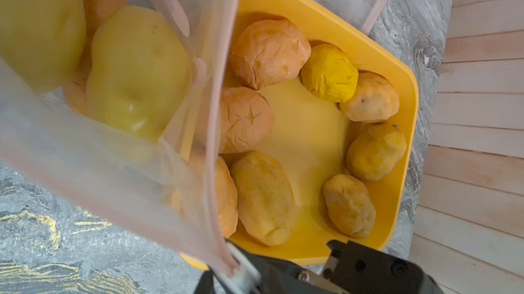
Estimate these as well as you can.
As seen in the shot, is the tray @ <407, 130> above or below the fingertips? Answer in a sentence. In the shot, the tray @ <407, 130> is above the fingertips.
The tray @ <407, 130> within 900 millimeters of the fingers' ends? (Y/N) Y
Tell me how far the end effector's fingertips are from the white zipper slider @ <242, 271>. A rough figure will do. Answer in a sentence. The white zipper slider @ <242, 271> sits 5 millimeters from the gripper's fingertips.
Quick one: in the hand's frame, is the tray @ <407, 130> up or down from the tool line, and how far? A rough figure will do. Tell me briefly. Shift 109 millimeters down.
